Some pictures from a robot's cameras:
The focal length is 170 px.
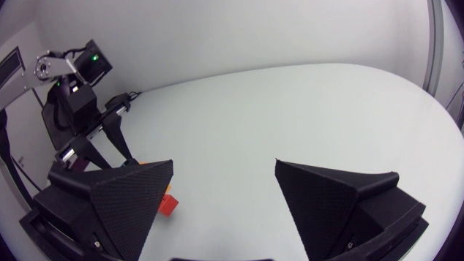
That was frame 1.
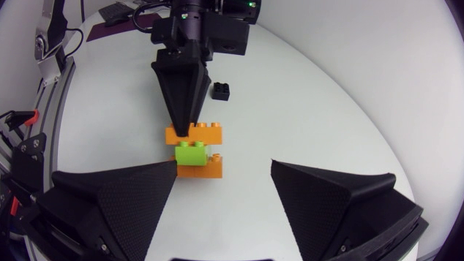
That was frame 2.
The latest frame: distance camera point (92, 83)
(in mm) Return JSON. {"answer_mm": 267}
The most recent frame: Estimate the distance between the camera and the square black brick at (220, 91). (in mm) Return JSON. {"answer_mm": 314}
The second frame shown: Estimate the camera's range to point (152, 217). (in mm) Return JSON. {"answer_mm": 76}
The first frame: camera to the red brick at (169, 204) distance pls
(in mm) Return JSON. {"answer_mm": 219}
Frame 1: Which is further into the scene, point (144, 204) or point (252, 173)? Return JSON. {"answer": "point (252, 173)"}
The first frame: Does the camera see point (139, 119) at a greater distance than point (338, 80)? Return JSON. {"answer": true}
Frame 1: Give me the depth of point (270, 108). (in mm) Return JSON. {"answer_mm": 456}
